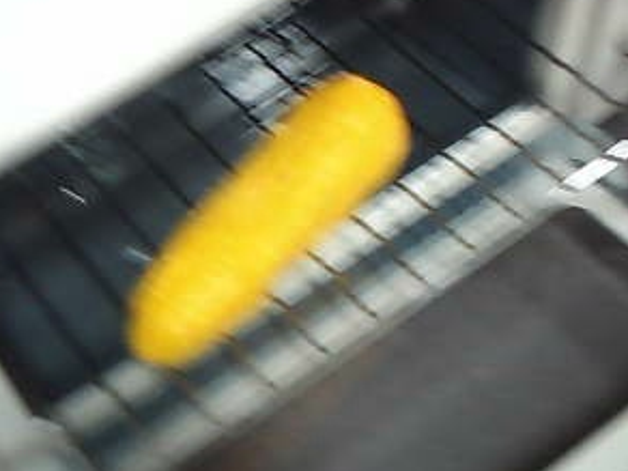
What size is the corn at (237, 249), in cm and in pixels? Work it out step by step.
Actual size ≈ 13.3 cm
Edges: (134, 356), (390, 92)
Size in the image = √((390 − 134)² + (356 − 92)²) = 368 px
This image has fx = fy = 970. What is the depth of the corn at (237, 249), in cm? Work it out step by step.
Depth = focal length × actual size ÷ size in the image = 970 × 13.3 ÷ 368 = 35.1 cm
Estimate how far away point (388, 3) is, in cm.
46.0
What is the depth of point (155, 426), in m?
0.40
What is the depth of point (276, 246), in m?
0.34
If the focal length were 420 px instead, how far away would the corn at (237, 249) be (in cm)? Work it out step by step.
Depth = focal length × actual size ÷ size in the image = 420 × 13.3 ÷ 368 = 15.2 cm
